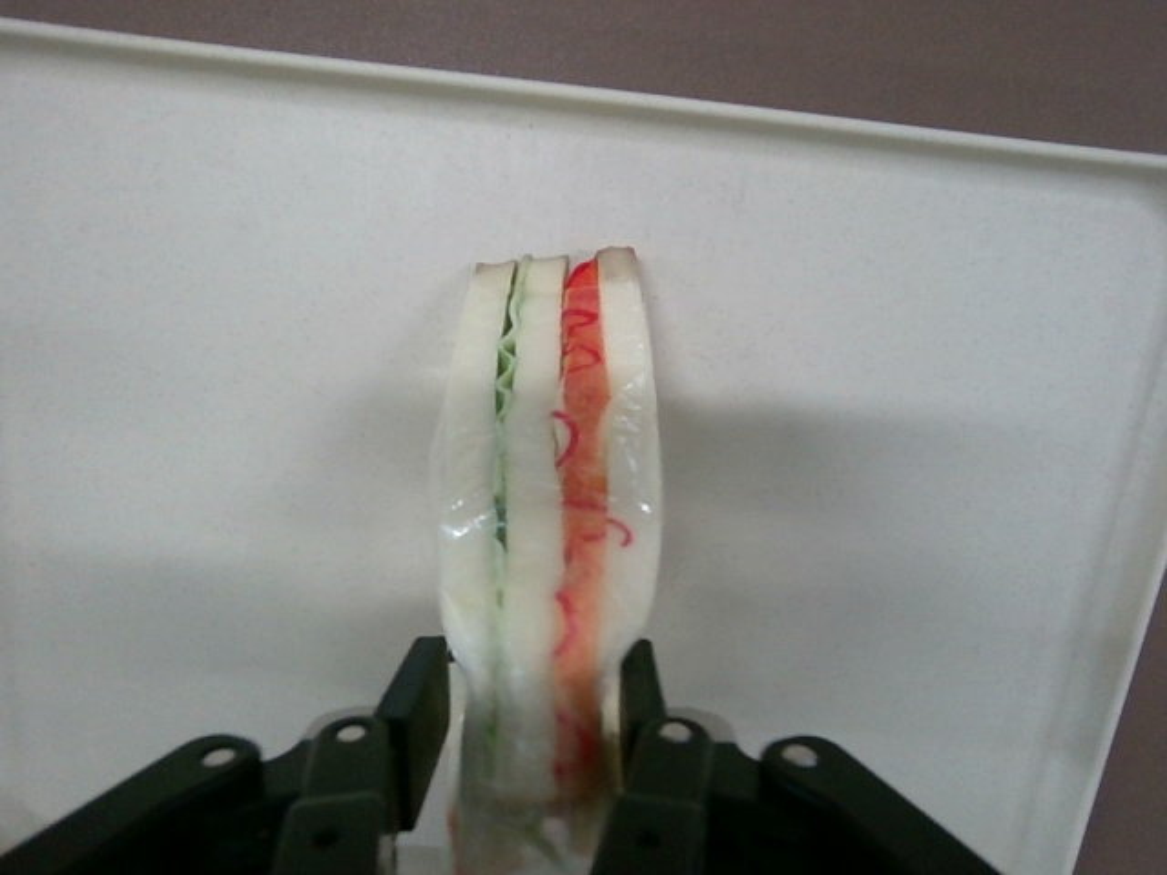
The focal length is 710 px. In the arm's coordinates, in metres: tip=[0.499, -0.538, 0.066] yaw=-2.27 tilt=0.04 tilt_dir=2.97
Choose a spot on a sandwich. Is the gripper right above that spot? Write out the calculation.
Sandwich: at (544, 549)
Where the gripper would land: (536, 673)
Gap right in the image ≈ 0.003 m
Gap up in the image ≈ 0.034 m
Image right, in the arm's axes = (cos(yaw), sin(yaw)) = (cos(-2.27), sin(-2.27)) = (-0.644, -0.765)
Image up, in the arm's axes = (-sin(yaw), cos(yaw)) = (0.765, -0.644)
Move = gap right × image right + gap up × image up = 0.003 × (-0.644, -0.765) + 0.034 × (0.765, -0.644) = (0.024, -0.024) m
Goal = tip + move = (0.499, -0.538) + (0.024, -0.024) = (0.523, -0.562) m
Distance to move = √(0.024² + (-0.024)²) = 0.034 m
Lined up (within 0.02 m)? 0.034 ≥ 0.02, so no
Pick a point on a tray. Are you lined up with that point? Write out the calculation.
Tray: at (221, 365)
Where the gripper would land: (536, 673)
Gap right in the image ≈ -0.093 m
Gap up in the image ≈ 0.067 m
Image right, in the arm's axes = (cos(yaw), sin(yaw)) = (cos(-2.27), sin(-2.27)) = (-0.644, -0.765)
Image up, in the arm's axes = (-sin(yaw), cos(yaw)) = (0.765, -0.644)
Move = gap right × image right + gap up × image up = -0.093 × (-0.644, -0.765) + 0.067 × (0.765, -0.644) = (0.111, 0.028) m
Goal = tip + move = (0.499, -0.538) + (0.111, 0.028) = (0.610, -0.510) m
Distance to move = √(0.111² + 0.028²) = 0.114 m
Lined up (within 0.02 m)? 0.114 ≥ 0.02, so no
